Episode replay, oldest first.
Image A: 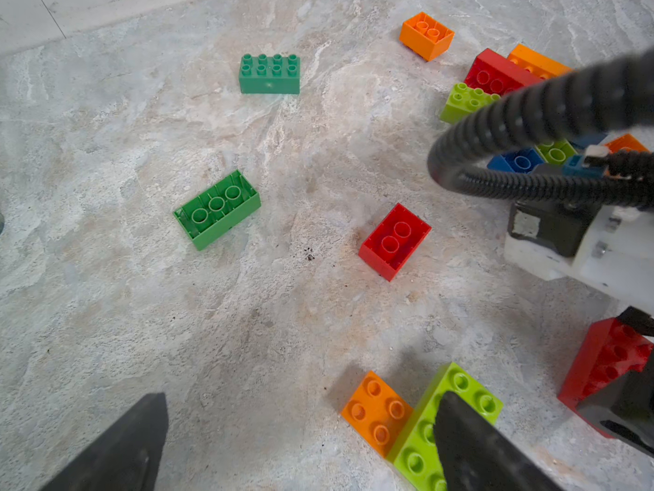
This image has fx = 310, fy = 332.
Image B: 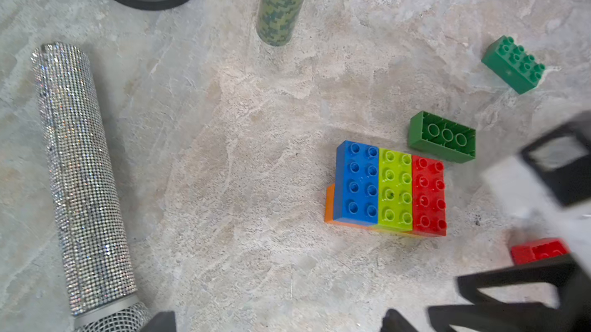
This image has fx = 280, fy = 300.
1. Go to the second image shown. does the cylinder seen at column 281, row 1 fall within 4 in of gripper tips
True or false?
False
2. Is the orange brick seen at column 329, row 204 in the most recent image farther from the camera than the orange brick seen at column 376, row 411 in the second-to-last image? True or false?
True
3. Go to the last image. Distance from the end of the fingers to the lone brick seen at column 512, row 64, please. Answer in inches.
15.5 in
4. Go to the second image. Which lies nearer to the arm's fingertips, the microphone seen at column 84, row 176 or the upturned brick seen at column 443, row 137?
The microphone
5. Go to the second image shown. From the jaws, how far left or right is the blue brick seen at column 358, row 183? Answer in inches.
Right 2.6 in
